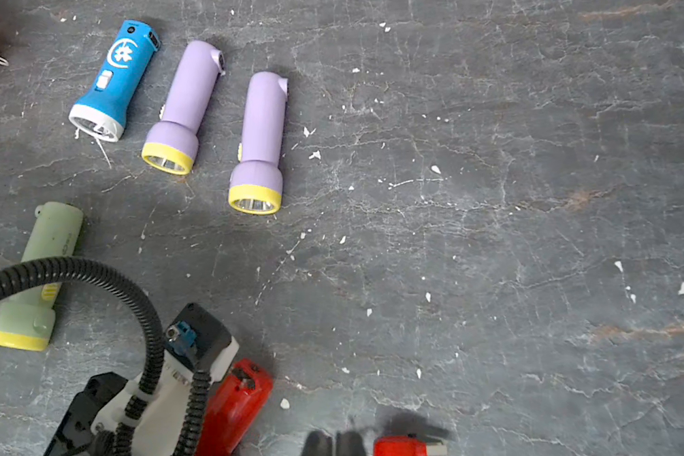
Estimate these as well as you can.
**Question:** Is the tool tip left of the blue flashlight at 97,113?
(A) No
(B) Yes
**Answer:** (A) No

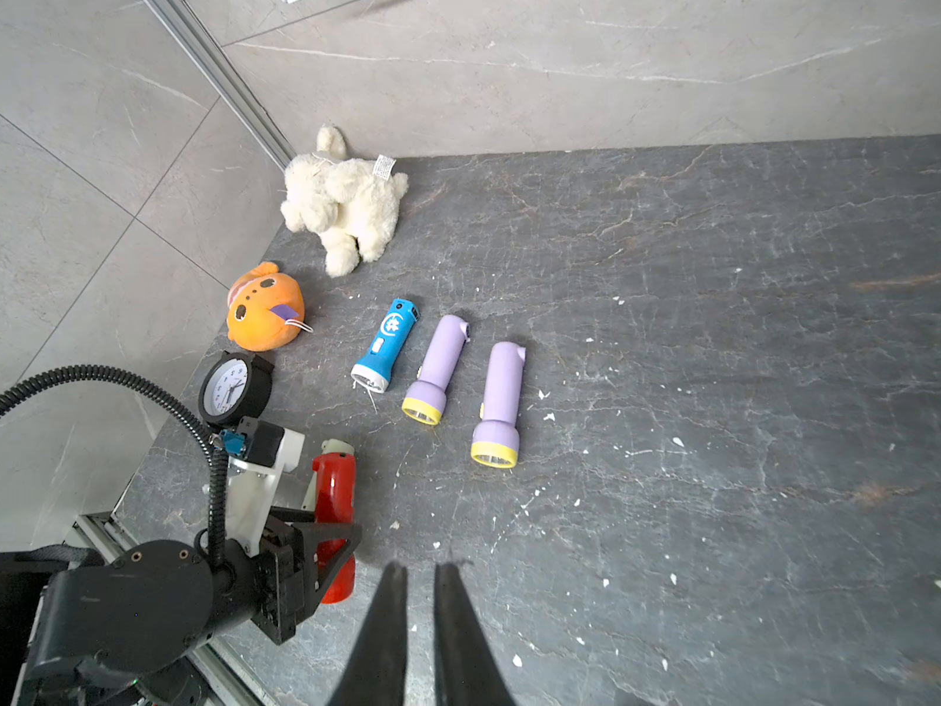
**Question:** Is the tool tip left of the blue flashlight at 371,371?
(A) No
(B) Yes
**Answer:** (A) No

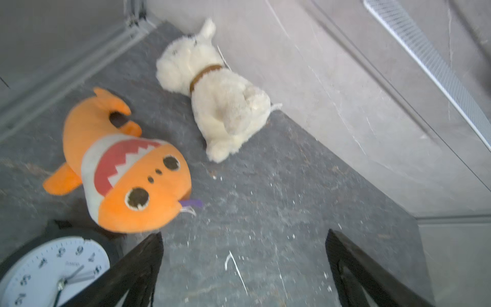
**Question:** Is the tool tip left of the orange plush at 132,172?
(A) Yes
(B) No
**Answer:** (B) No

